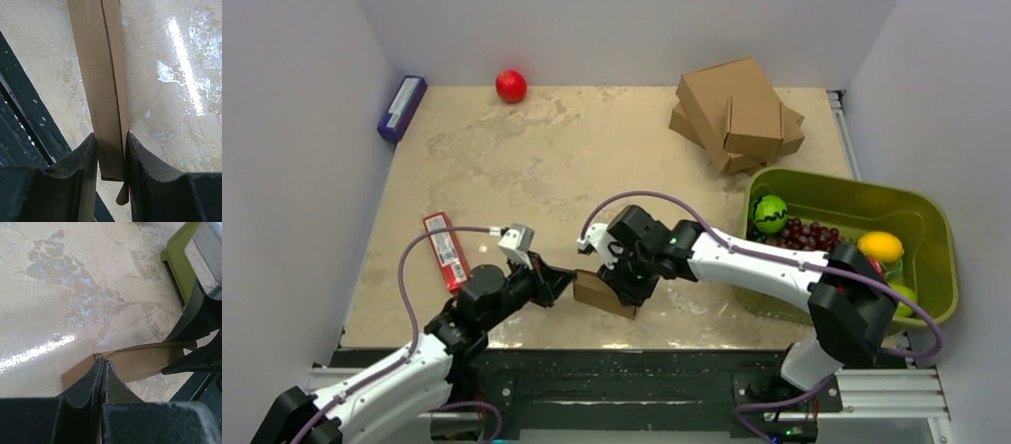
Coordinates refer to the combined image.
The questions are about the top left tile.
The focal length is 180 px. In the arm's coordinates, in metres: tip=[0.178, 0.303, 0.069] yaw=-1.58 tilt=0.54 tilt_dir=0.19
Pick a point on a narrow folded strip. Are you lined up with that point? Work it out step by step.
Narrow folded strip: pixel (97, 83)
Going straight down, the gripper lands at: (112, 135)
Error right in the picture ≈ -0.006 m
Error up in the picture ≈ 0.047 m
Picture right, in the arm's axes = (cos(yaw), sin(yaw)) = (cos(-1.58), sin(-1.58)) = (-0.009, -1.000)
Picture up, in the arm's axes = (-sin(yaw), cos(yaw)) = (1.000, -0.009)
Move = error right * picture right + error up * picture up = -0.006 * (-0.009, -1.000) + 0.047 * (1.000, -0.009) = (0.047, 0.006) m
Goal = tip + move = (0.178, 0.303) + (0.047, 0.006) = (0.225, 0.309) m
Distance to move = sqrt(0.047^2 + 0.006^2) = 0.047 m
Lined up (within 0.02 m)? 0.047 >= 0.02, so no
